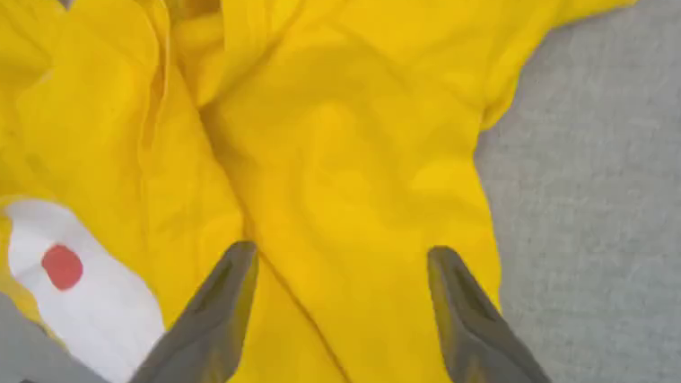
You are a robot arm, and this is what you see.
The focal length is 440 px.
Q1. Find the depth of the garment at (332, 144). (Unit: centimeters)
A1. 14.5

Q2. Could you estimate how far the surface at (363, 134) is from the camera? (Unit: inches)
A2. 5.6

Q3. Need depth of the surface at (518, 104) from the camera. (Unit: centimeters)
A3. 14.3

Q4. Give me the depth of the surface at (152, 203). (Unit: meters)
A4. 0.147

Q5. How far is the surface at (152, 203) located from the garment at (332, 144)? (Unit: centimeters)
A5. 6.4

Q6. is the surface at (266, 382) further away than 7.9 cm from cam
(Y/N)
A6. Y.

